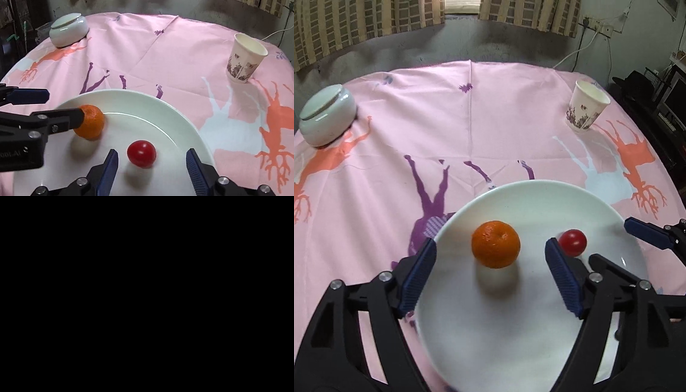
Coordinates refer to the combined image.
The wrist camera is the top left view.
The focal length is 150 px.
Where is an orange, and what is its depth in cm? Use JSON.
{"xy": [91, 124], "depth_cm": 16.8}
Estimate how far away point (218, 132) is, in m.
0.195
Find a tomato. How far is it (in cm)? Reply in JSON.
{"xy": [142, 153], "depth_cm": 15.2}
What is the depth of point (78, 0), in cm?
87.8
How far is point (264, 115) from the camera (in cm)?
20.2
